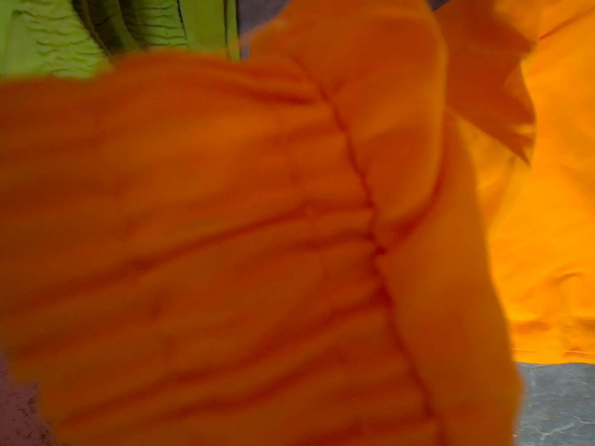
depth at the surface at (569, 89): 15.7 centimeters
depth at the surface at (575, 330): 20.8 centimeters
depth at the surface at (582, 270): 19.0 centimeters
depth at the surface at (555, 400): 25.0 centimeters
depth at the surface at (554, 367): 23.7 centimeters
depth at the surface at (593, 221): 17.5 centimeters
